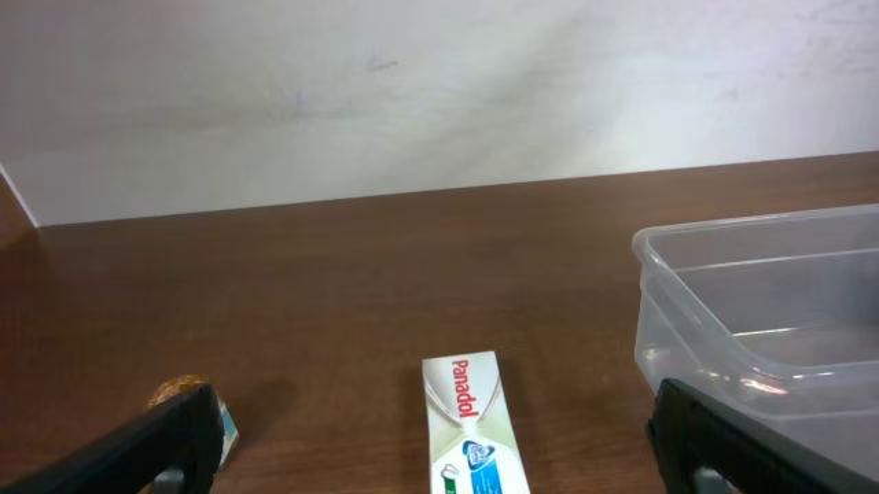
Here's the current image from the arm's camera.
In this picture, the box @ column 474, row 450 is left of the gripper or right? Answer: Right for the box @ column 474, row 450.
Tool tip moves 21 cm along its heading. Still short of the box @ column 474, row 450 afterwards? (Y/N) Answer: N.
